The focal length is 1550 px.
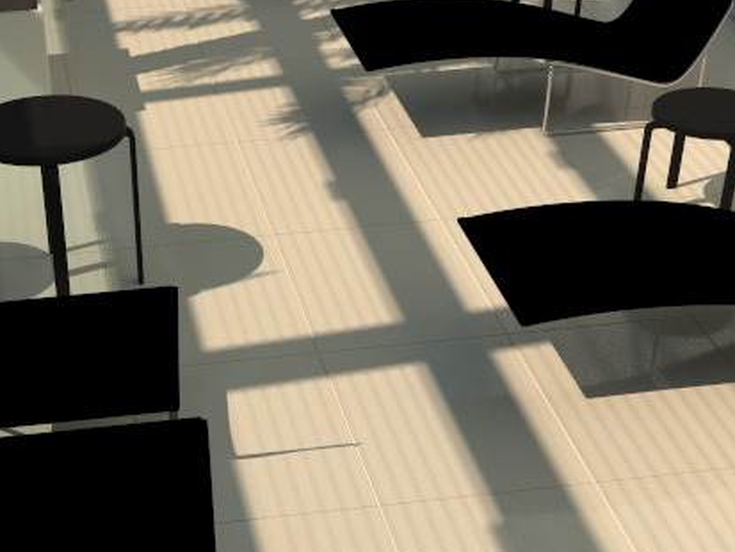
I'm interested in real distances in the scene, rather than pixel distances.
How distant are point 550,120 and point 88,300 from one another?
4.24 m

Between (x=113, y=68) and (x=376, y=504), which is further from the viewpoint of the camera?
(x=113, y=68)

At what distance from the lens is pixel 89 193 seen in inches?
317

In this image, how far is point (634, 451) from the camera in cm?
607

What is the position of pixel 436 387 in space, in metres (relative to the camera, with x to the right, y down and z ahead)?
(0.28, 0.45, 6.46)

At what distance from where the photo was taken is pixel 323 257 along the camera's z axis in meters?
7.47

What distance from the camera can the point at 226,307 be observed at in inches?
276

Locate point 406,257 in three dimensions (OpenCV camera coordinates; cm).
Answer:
(18, -8, 748)

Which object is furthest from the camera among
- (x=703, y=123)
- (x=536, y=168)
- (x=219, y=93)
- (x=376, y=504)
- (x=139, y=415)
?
(x=219, y=93)

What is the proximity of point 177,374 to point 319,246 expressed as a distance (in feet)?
6.88

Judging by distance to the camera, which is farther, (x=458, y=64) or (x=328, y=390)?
(x=458, y=64)

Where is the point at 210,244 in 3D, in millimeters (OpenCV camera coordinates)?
(-745, -148, 7560)

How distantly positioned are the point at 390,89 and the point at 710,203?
213cm

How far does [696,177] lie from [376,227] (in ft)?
5.59

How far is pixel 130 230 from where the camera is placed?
7.68 meters

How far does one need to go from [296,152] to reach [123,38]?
6.75 ft

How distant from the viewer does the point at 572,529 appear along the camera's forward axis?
561cm

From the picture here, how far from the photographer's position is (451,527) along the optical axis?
5593 mm

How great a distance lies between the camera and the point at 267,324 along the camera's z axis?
6885 millimetres

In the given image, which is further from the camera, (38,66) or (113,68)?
(113,68)

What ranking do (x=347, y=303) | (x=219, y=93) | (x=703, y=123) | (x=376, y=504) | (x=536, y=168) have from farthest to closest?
(x=219, y=93) > (x=536, y=168) > (x=703, y=123) > (x=347, y=303) > (x=376, y=504)

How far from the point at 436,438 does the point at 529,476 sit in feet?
1.36

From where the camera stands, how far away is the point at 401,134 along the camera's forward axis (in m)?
8.75
